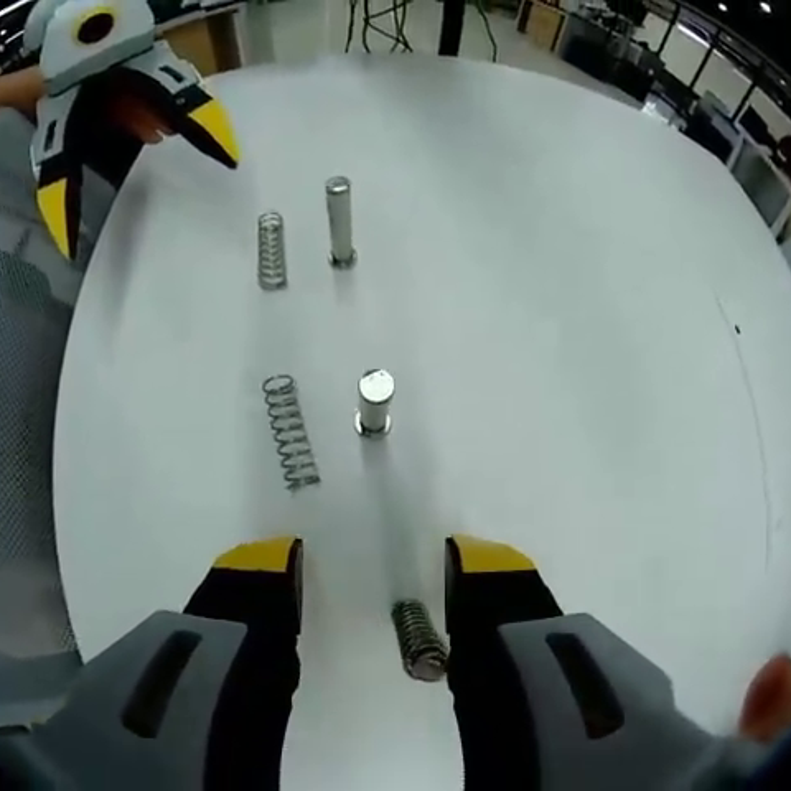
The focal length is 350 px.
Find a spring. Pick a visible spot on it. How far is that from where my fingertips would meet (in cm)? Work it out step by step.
Where the fingertips would meet: pixel (371, 550), depth ≈ 12.5 cm
Spring: pixel (279, 388), depth ≈ 16.8 cm
Forward = object depth - fingertip depth = 16.8 - 12.5 = 4.3 cm
Right of the fingertips ≈ -4.4 cm
Down from the fingertips ≈ -6.3 cm
Total distance = √(forward² + right² + down²) = √(4.3² + (-4.4)² + (-6.3)²) = 8.8 cm
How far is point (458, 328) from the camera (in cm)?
18.0
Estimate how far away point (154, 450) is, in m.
0.158
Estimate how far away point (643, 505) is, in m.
0.147
